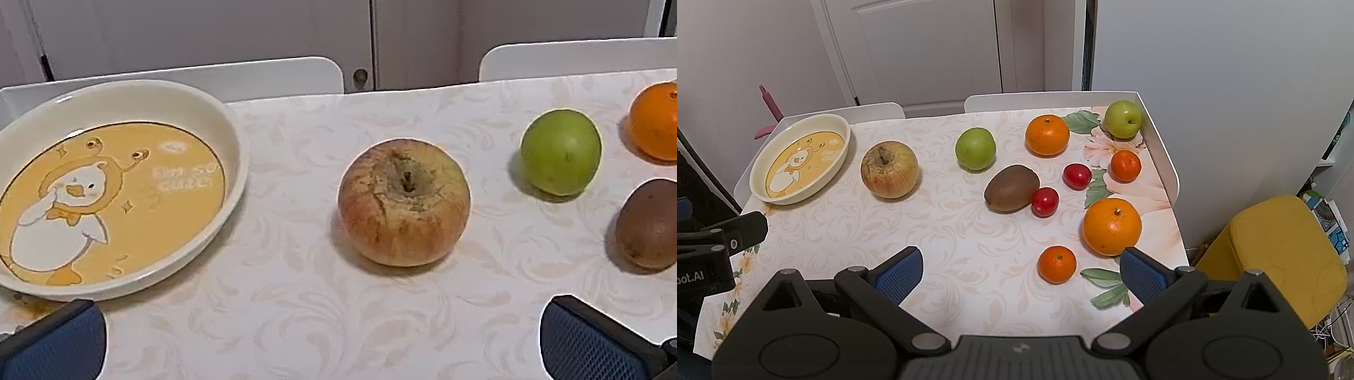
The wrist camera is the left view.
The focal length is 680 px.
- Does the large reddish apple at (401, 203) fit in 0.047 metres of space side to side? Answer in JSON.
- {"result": false}
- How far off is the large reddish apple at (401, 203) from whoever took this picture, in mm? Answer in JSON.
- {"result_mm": 353}
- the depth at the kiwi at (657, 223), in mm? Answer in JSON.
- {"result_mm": 355}
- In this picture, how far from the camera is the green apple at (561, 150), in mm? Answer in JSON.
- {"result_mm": 394}
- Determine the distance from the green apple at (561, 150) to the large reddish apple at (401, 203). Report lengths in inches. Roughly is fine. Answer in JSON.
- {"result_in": 4}
